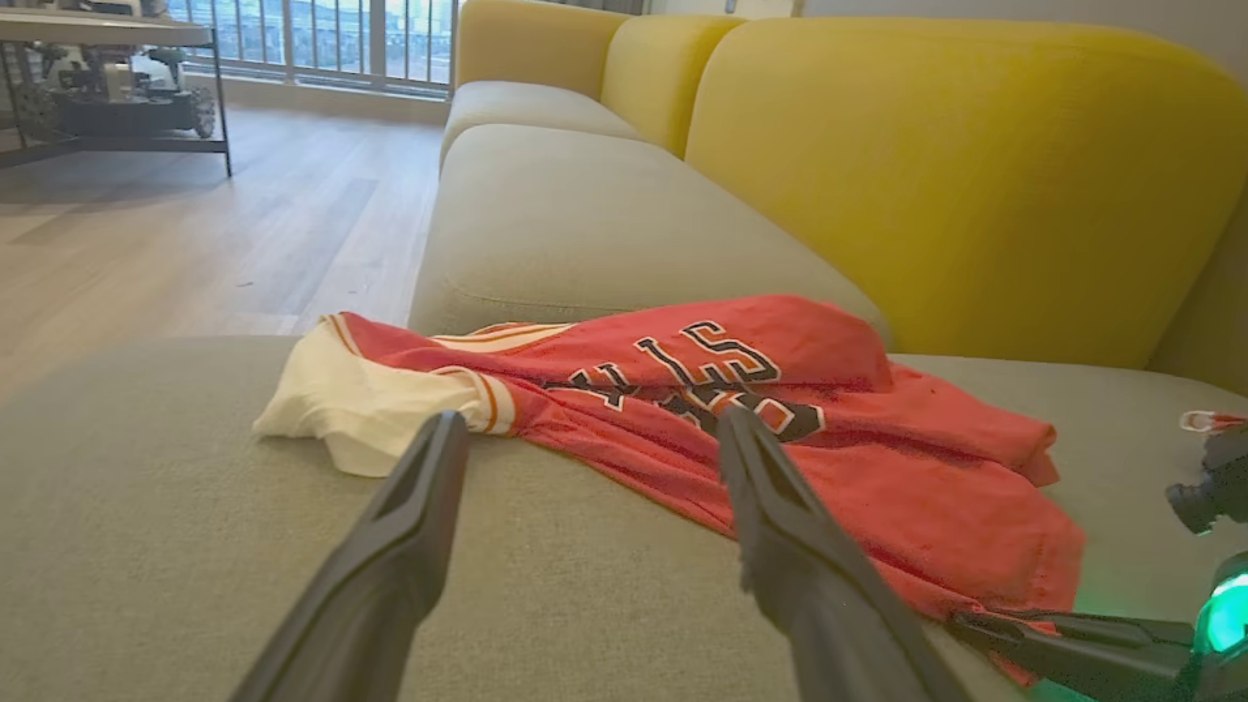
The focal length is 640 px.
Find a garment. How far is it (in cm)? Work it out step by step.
Pixel: (927, 465)
Opposite edges: (321, 321), (1055, 505)
Size in the image = √((1055 - 321)² + (505 - 321)²) = 757 px
Real size ≈ 41.2 cm
Depth = focal length · real size / size in the image = 640 · 41.2 / 757 = 34.8 cm
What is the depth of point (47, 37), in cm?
150.7
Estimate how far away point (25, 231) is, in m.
1.508
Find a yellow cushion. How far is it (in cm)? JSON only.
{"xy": [996, 161], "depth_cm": 69.6}
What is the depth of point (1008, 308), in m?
0.728
